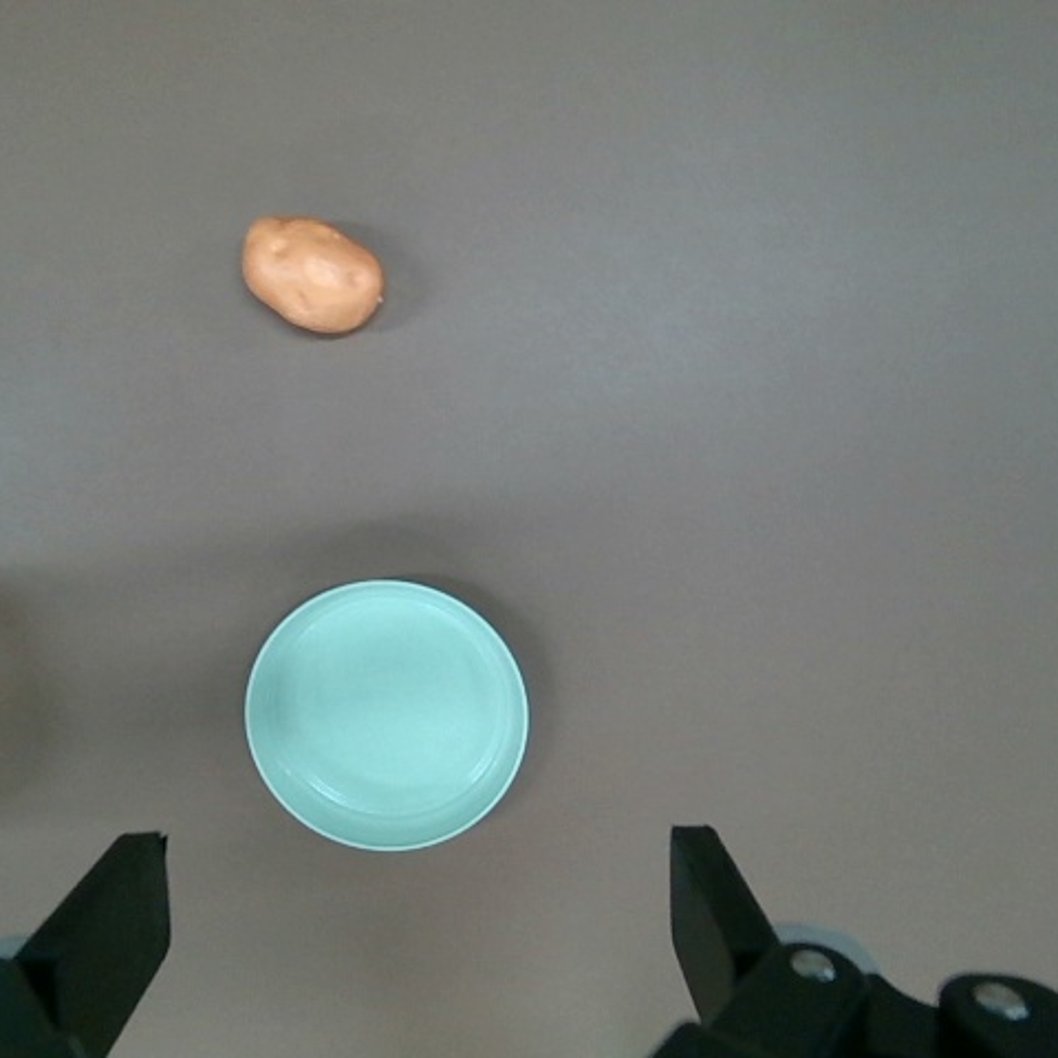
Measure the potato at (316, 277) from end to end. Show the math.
Actual size ≈ 9.2 cm
Opposite edges: (247, 231), (372, 315)
Size in the image = √((372 − 247)² + (315 − 231)²) = 151 px
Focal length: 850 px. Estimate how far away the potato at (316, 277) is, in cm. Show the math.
Depth = focal length × actual size / size in the image = 850 × 9.2 / 151 = 51.8 cm
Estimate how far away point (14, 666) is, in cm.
62.2
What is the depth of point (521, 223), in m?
0.574
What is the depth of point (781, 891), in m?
0.638
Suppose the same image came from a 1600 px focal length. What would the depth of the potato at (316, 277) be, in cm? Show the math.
Depth = focal length × actual size / size in the image = 1600 × 9.2 / 151 = 97.5 cm
